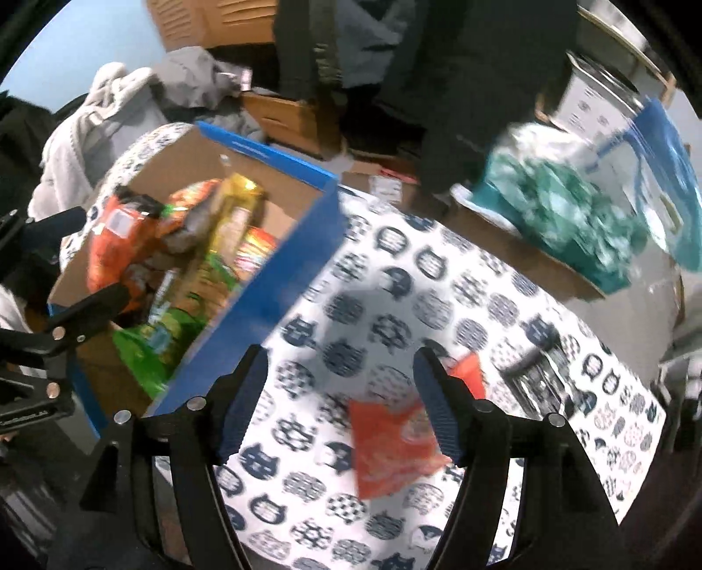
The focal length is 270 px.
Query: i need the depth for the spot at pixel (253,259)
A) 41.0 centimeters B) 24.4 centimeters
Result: B) 24.4 centimeters
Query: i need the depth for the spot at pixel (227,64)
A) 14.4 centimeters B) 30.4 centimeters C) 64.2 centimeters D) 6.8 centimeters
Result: C) 64.2 centimeters
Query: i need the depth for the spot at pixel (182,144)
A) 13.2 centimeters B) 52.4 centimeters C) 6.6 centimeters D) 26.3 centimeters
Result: D) 26.3 centimeters
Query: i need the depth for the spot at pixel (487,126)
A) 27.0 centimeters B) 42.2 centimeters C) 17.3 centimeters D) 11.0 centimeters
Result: A) 27.0 centimeters
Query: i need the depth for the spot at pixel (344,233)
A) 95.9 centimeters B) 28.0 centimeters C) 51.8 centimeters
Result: B) 28.0 centimeters
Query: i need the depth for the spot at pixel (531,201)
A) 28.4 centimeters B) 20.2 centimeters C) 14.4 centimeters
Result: A) 28.4 centimeters
